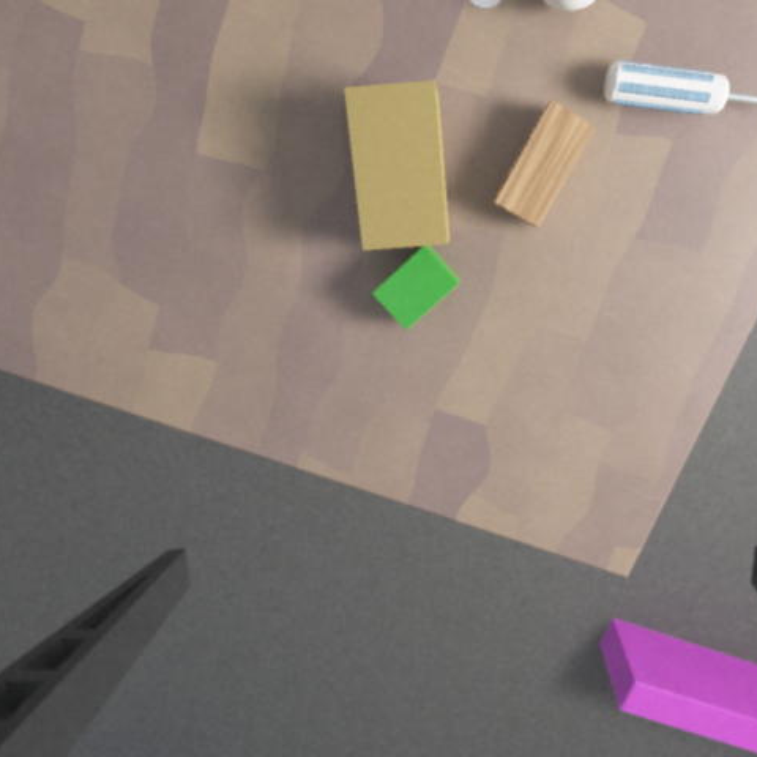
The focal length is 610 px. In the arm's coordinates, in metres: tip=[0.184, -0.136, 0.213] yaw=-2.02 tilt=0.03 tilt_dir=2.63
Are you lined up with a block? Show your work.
Block: at (417, 286)
Spot straight below the gripper: (467, 317)
Offset right in the image ≈ -0.029 m
Offset up in the image ≈ 0.023 m
Image right, in the arm's axes = (cos(yaw), sin(yaw)) = (cos(-2.02), sin(-2.02)) = (-0.434, -0.901)
Image up, in the arm's axes = (-sin(yaw), cos(yaw)) = (0.901, -0.434)
Move = offset right * image right + offset up * image up = -0.029 * (-0.434, -0.901) + 0.023 * (0.901, -0.434) = (0.033, 0.016) m
Goal = tip + move = (0.184, -0.136) + (0.033, 0.016) = (0.217, -0.120) m
Length of the move = sqrt(0.033^2 + 0.016^2) = 0.037 m
Lined up (within 0.02 m)? 0.037 >= 0.02, so no
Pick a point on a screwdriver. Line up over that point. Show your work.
Screwdriver: at (674, 89)
Spot straight below the gripper: (467, 317)
Offset right in the image ≈ 0.113 m
Offset up in the image ≈ 0.127 m
Image right, in the arm's axes = (cos(yaw), sin(yaw)) = (cos(-2.02), sin(-2.02)) = (-0.434, -0.901)
Image up, in the arm's axes = (-sin(yaw), cos(yaw)) = (0.901, -0.434)
Move = offset right * image right + offset up * image up = 0.113 * (-0.434, -0.901) + 0.127 * (0.901, -0.434) = (0.065, -0.157) m
Goal = tip + move = (0.184, -0.136) + (0.065, -0.157) = (0.249, -0.293) m
Length of the move = sqrt(0.065^2 + (-0.157)^2) = 0.170 m
Lined up already (within 0.02 m)? 0.170 >= 0.02, so no
